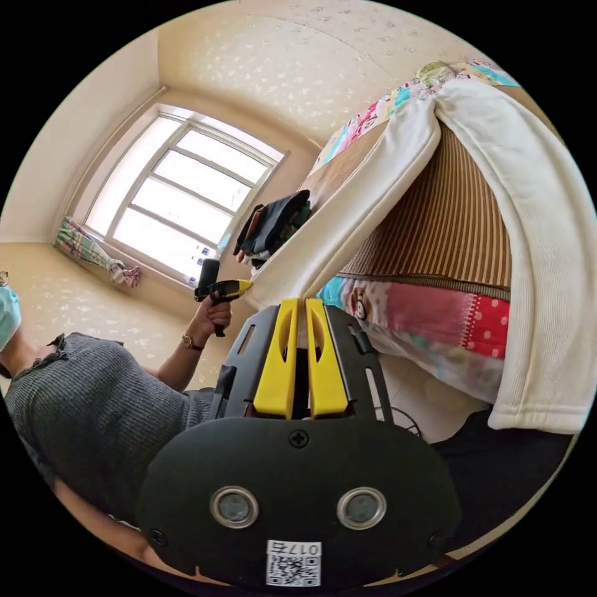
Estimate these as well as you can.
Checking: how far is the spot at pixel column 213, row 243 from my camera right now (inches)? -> 62.7 inches
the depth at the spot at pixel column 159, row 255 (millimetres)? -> 1437 millimetres
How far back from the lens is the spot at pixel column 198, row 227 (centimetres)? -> 153.0 centimetres
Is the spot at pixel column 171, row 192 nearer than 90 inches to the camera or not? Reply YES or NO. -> YES
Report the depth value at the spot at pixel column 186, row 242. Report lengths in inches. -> 59.6 inches
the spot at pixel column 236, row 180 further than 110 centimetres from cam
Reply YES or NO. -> YES
